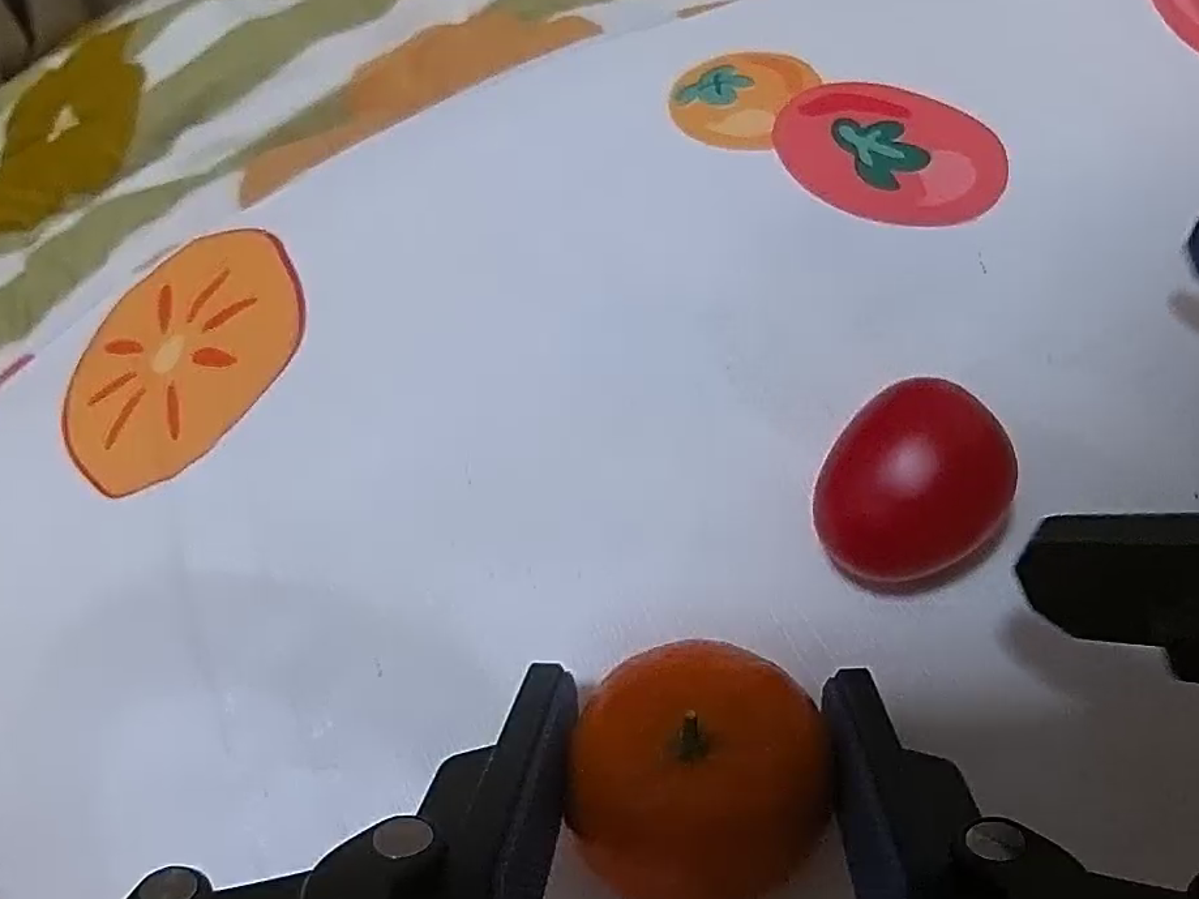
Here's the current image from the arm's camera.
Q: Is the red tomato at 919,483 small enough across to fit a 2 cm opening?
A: No.
